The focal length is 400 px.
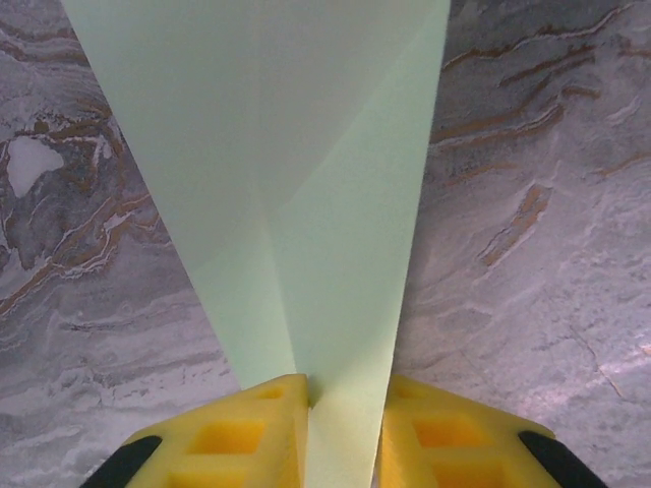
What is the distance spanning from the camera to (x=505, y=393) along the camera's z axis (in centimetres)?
10.2

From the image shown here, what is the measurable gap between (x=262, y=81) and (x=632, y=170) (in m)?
0.097

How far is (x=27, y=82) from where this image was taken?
0.128 metres

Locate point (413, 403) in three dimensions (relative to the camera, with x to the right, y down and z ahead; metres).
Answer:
(0.015, 0.029, 0.074)

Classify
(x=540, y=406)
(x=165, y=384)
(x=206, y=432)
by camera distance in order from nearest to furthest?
1. (x=206, y=432)
2. (x=540, y=406)
3. (x=165, y=384)

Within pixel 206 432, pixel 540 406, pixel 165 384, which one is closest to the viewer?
pixel 206 432

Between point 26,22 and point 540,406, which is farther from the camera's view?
point 26,22

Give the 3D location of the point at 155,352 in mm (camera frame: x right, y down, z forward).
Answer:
(-54, 33, 121)

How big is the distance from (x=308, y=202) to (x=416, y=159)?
0.101 feet

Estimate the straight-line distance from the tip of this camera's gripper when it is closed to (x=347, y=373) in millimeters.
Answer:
14

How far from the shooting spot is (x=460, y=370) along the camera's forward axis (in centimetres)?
10.4

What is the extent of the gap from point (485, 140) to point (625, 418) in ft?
0.251

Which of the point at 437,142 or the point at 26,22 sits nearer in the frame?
the point at 437,142

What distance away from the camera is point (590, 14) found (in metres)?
0.096

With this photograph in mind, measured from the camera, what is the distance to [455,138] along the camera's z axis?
0.103m

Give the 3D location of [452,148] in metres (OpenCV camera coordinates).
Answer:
(0.031, -0.025, 0.103)

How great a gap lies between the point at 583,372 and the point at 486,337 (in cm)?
2.4

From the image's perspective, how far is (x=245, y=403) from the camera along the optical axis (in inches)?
2.95

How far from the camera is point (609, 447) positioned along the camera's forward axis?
9.7cm

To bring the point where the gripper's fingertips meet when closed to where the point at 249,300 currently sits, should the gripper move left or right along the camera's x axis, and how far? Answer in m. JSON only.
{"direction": "left", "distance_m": 0.024}

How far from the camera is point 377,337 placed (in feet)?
0.348

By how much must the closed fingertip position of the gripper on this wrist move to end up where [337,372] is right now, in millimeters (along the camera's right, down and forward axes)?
(0, -1, 14)

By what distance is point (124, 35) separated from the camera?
4.66 inches

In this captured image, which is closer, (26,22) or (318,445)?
(318,445)

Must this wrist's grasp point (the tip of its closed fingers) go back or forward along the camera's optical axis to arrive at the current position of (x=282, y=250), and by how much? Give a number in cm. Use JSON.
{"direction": "forward", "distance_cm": 1.8}

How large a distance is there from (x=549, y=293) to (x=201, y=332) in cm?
9.6

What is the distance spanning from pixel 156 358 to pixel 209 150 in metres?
0.065
